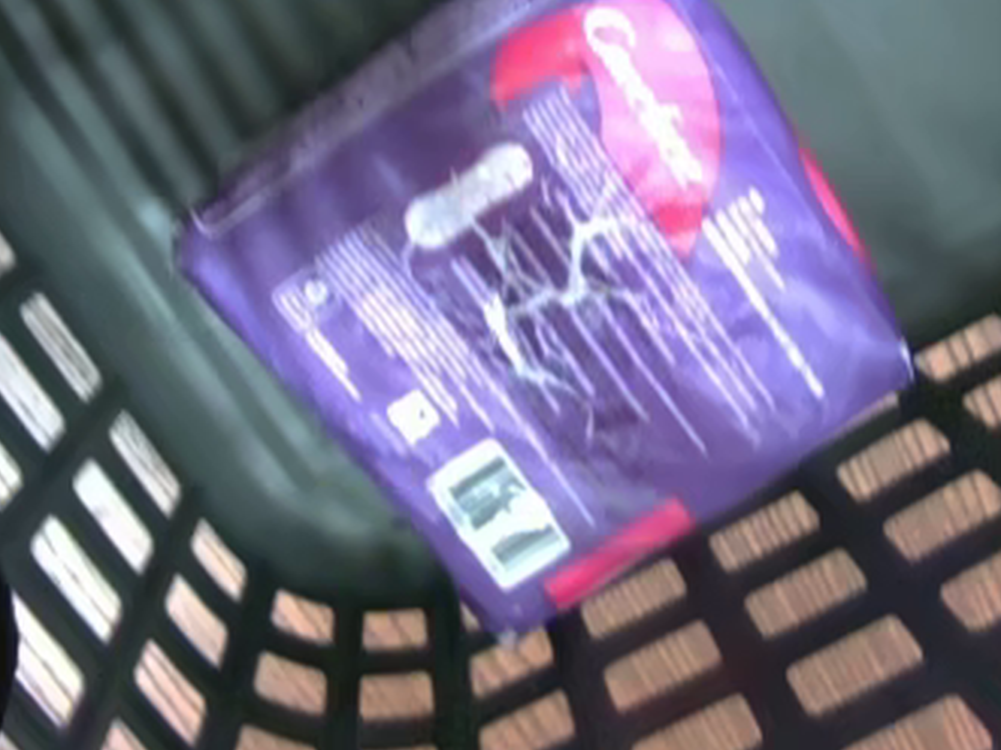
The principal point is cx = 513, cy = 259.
<question>Output the position of the printed barcode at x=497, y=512 relative to the camera: x, y, z in centimetres, axes x right, y down, z forward.</question>
<answer>(-0.3, 5.6, 21.8)</answer>
<question>If the camera's axes are x right, y down, z forward, what are the coordinates of the purple packet relative to the camera, in centimetres?</question>
<answer>(0.3, -0.1, 20.7)</answer>
